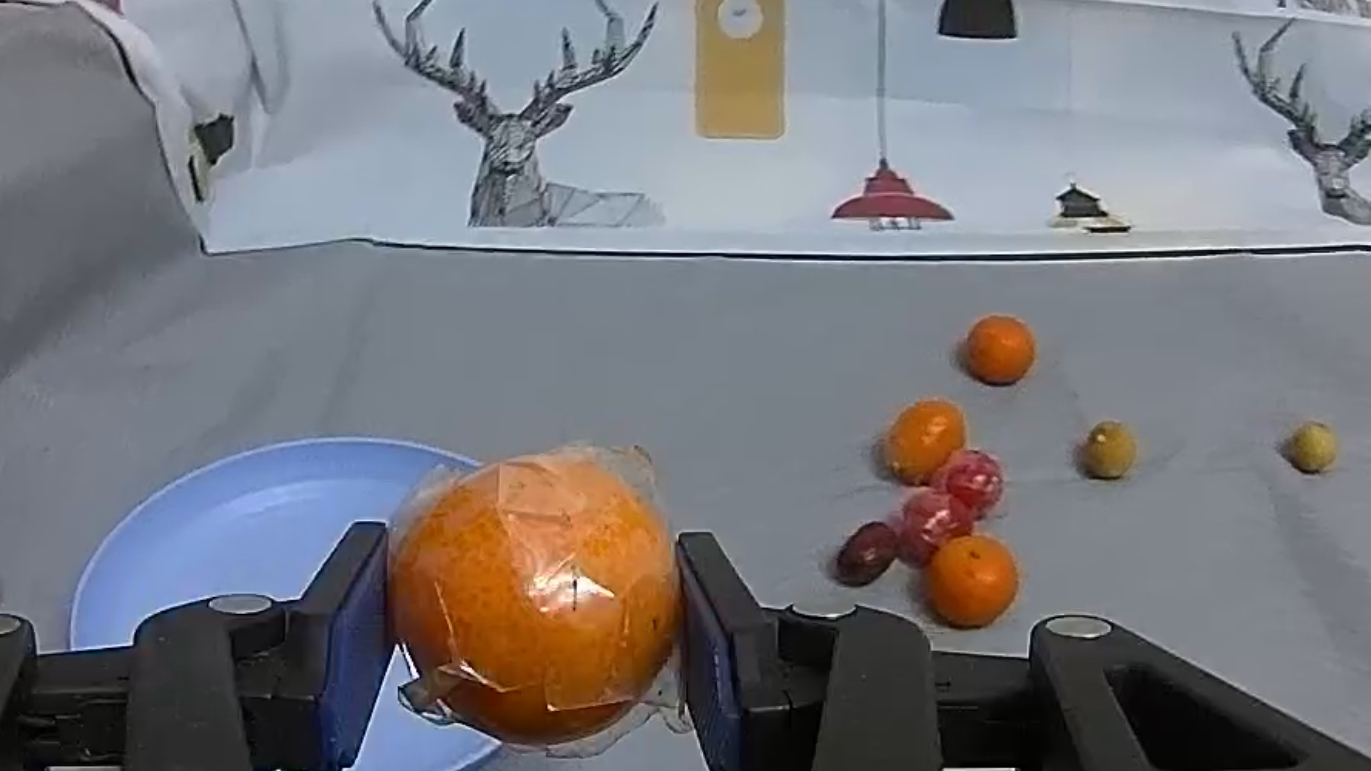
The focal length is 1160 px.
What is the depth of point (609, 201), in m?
0.759
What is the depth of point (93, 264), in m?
0.600
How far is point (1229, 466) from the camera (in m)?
0.495
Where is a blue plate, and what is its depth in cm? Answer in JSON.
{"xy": [250, 520], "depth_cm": 48.5}
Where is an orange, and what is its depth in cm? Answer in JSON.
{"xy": [532, 583], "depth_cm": 11.6}
